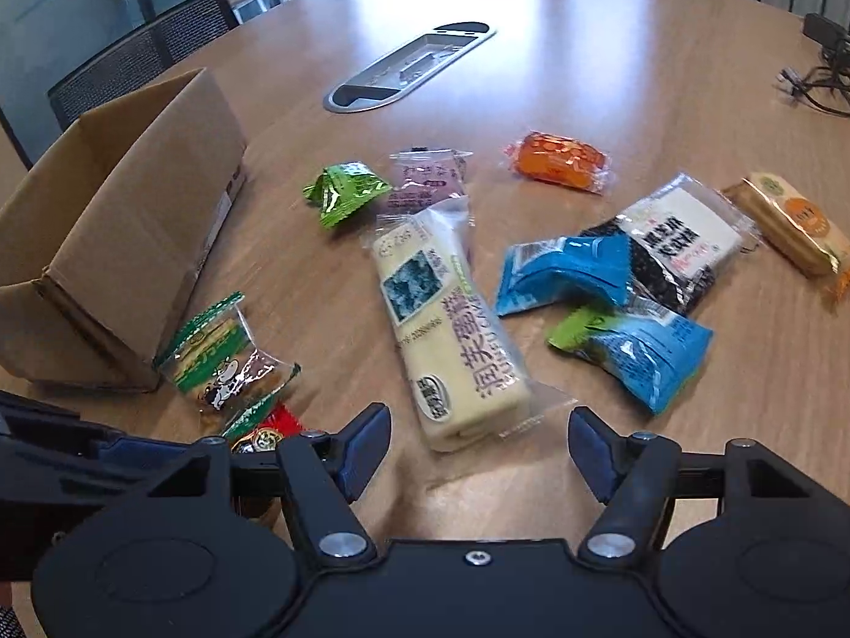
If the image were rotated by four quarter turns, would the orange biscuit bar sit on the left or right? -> right
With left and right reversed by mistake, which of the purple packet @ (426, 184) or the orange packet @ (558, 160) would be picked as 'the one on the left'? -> the orange packet
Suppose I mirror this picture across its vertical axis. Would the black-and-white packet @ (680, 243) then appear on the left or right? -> left
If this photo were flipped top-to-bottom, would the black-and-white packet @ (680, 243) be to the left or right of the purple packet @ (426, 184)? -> right
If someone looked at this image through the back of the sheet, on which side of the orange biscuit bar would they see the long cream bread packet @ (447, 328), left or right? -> right
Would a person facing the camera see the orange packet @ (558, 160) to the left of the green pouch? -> yes
